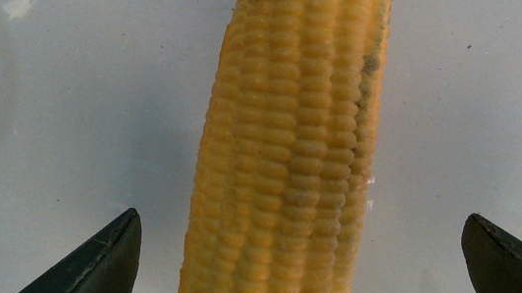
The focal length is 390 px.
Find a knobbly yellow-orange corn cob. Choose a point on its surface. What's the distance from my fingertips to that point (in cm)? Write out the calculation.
Where the fingertips would meet: at (299, 225), depth ~ 10.0 cm
Knobbly yellow-orange corn cob: at (288, 94), depth ~ 8.9 cm
Forward = object depth - fingertip depth = 8.9 - 10.0 = -1.1 cm
Right of the fingertips ~ -0.3 cm
Down from the fingertips ~ -3.2 cm
Total distance = sqrt(forward**2 + right**2 + down**2) = sqrt((-1.1)**2 + (-0.3)**2 + (-3.2)**2) = 3.4 cm
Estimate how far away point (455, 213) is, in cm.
13.9
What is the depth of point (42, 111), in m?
0.145
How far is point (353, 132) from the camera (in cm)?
9.1
